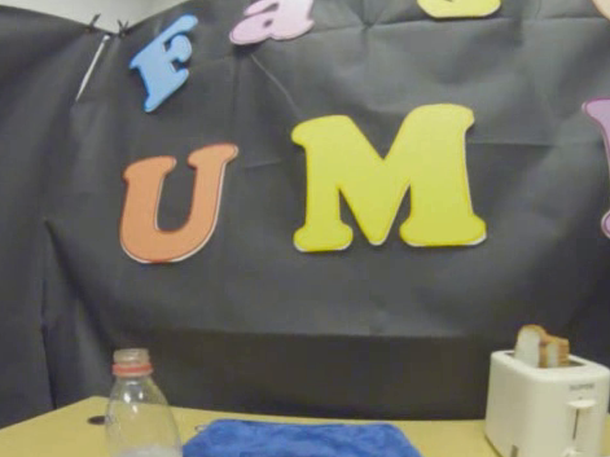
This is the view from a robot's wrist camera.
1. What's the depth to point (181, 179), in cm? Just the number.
101.1
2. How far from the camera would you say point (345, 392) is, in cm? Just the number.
74.8
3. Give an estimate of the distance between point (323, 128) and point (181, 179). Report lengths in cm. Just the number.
37.3
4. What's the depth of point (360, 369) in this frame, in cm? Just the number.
74.4
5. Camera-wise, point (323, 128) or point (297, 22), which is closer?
point (323, 128)
